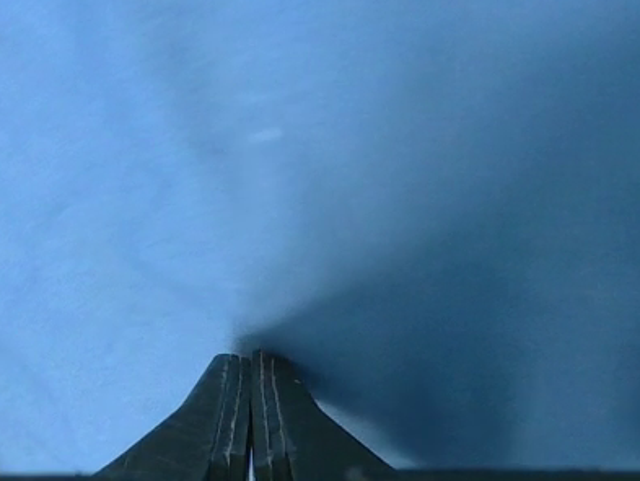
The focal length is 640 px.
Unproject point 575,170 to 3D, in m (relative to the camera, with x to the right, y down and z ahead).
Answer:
(0.039, -0.010, 0.102)

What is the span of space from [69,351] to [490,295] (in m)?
0.118

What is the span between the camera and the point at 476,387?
5.00 inches

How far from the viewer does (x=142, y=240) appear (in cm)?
14.6

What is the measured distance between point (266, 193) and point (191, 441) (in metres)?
0.056

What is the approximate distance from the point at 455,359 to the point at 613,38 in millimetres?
62

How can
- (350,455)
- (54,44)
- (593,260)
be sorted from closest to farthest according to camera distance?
(350,455)
(593,260)
(54,44)

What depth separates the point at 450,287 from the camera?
0.120 metres

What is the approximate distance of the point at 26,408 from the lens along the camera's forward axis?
0.650 feet

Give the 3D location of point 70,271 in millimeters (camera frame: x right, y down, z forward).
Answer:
(-64, 8, 159)

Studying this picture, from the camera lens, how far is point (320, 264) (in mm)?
131

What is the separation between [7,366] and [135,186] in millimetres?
93

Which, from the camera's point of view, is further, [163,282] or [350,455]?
[163,282]

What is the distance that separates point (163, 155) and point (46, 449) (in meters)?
0.128

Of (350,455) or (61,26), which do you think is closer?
(350,455)

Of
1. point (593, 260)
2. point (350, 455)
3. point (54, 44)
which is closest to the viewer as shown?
point (350, 455)

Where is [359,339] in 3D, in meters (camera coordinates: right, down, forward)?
(0.008, 0.021, 0.135)

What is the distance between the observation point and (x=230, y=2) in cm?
11.1

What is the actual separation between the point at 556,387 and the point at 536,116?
0.165 ft

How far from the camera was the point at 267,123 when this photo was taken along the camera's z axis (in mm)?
119

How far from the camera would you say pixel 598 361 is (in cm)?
11.5

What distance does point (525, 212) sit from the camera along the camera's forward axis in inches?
4.26

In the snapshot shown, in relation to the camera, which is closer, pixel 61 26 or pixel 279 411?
pixel 279 411
